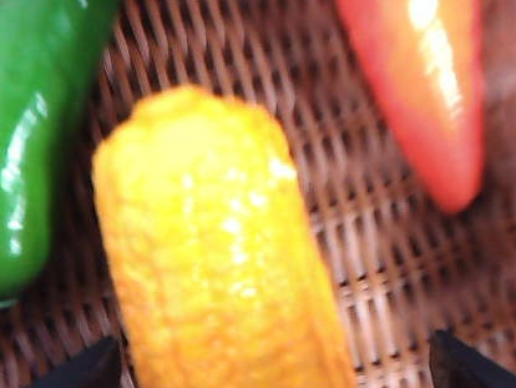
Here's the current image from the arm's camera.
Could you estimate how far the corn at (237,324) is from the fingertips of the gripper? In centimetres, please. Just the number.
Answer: 1.8
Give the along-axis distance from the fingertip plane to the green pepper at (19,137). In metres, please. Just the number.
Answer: 0.023
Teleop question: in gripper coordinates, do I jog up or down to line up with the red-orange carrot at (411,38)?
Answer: up
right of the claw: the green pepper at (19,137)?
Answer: No.
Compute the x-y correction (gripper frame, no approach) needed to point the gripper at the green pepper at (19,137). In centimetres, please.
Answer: 6.0 left, 4.1 up
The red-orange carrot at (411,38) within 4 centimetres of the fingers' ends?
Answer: No.
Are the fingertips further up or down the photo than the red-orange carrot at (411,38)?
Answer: Down.
